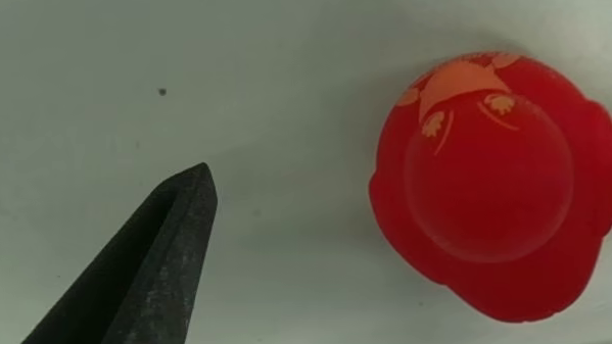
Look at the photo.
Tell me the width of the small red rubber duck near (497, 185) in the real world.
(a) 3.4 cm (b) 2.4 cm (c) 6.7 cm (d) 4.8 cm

d

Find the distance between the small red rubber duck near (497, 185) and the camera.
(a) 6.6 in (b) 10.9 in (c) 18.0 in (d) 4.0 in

d

